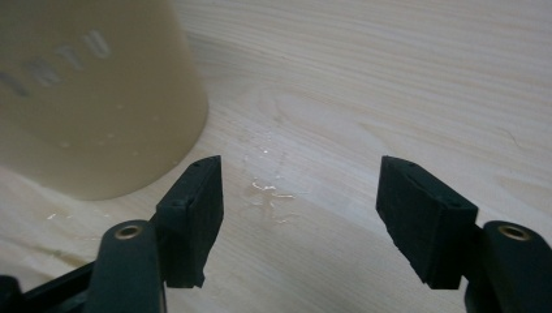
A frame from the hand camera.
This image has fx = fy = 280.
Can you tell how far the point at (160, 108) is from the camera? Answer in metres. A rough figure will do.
0.16 m
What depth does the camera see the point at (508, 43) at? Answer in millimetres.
228 mm
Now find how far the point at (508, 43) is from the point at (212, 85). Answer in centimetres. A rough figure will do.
24 cm
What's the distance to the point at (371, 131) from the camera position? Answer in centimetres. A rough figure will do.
19 cm
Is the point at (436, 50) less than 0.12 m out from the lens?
no
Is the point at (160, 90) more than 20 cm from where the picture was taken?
no
